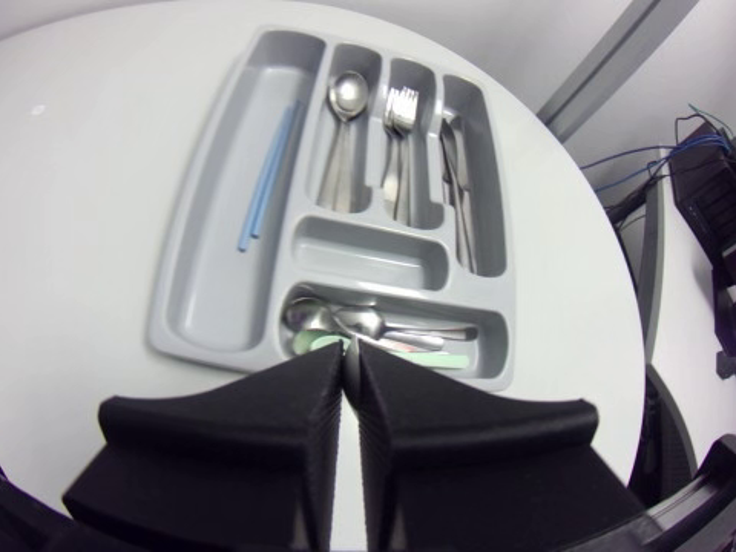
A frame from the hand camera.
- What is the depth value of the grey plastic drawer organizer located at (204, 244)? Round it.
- Approximately 27 cm.
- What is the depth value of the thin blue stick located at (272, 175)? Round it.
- Approximately 30 cm.
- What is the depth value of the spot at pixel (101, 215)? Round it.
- Approximately 25 cm.
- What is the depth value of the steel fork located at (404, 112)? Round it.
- Approximately 37 cm.
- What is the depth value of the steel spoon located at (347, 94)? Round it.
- Approximately 35 cm.
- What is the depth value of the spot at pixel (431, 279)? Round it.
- Approximately 30 cm.
